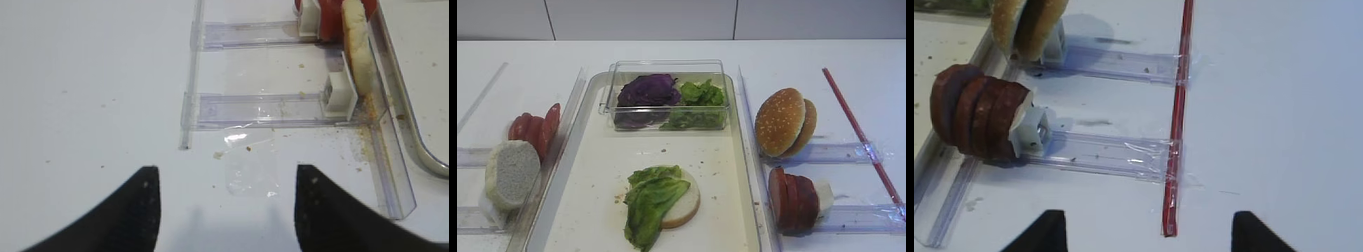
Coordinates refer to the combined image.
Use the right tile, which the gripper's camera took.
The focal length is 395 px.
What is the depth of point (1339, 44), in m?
0.437
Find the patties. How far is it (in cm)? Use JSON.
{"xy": [973, 112], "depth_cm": 29.1}
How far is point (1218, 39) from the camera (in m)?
0.435
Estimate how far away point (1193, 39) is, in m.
0.434
